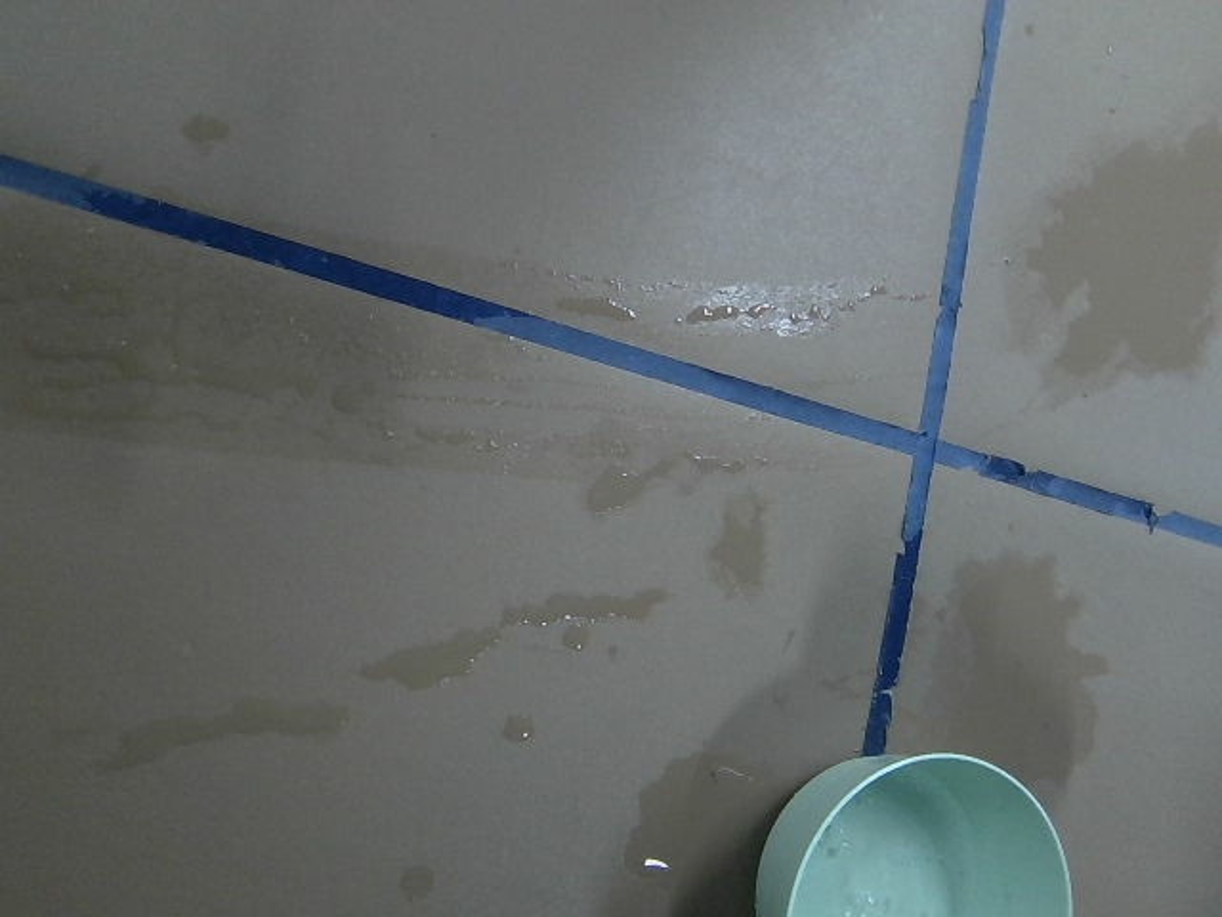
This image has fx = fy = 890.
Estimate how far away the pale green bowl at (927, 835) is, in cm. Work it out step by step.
Physical size ≈ 10.5 cm
Edge pixels: (770, 834), (1054, 834)
Size in the image = 1054 - 770 = 284 px
Depth = focal length × physical size / size in the image = 890 × 10.5 / 284 = 32.9 cm
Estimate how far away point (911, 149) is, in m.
0.381
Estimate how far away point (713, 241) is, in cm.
34.9
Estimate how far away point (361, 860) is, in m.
0.296
